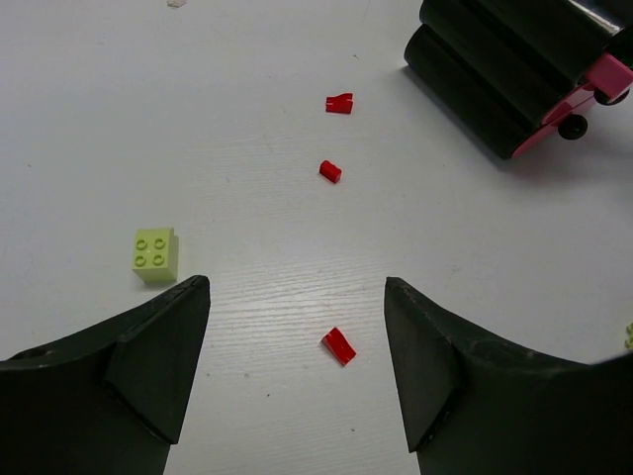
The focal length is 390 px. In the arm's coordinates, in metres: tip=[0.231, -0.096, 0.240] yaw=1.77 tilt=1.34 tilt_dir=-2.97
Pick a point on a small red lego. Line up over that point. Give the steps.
Small red lego: pixel (332, 340)
Spot straight below the gripper: (274, 370)
Offset right in the picture ≈ 0.053 m
Offset up in the picture ≈ 0.026 m
Picture right, in the arm's axes = (cos(yaw), sin(yaw)) = (cos(1.77), sin(1.77)) = (-0.198, 0.980)
Picture up, in the arm's axes = (-sin(yaw), cos(yaw)) = (-0.980, -0.198)
Move = offset right × picture right + offset up × picture up = 0.053 × (-0.198, 0.980) + 0.026 × (-0.980, -0.198) = (-0.036, 0.047) m
New position = tip + move = (0.231, -0.096) + (-0.036, 0.047) = (0.195, -0.049) m
Length of the move = √((-0.036)² + 0.047²) = 0.059 m
Already lined up (within 0.02 m)? 0.059 ≥ 0.02, so no
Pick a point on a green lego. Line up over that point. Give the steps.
Green lego: pixel (154, 262)
Spot straight below the gripper: (274, 370)
Offset right in the picture ≈ -0.111 m
Offset up in the picture ≈ 0.085 m
Picture right, in the arm's axes = (cos(yaw), sin(yaw)) = (cos(1.77), sin(1.77)) = (-0.198, 0.980)
Picture up, in the arm's axes = (-sin(yaw), cos(yaw)) = (-0.980, -0.198)
Move = offset right × picture right + offset up × picture up = -0.111 × (-0.198, 0.980) + 0.085 × (-0.980, -0.198) = (-0.061, -0.126) m
New position = tip + move = (0.231, -0.096) + (-0.061, -0.126) = (0.170, -0.222) m
Length of the move = √((-0.061)² + (-0.126)²) = 0.140 m
Already lined up (within 0.02 m)? 0.140 ≥ 0.02, so no
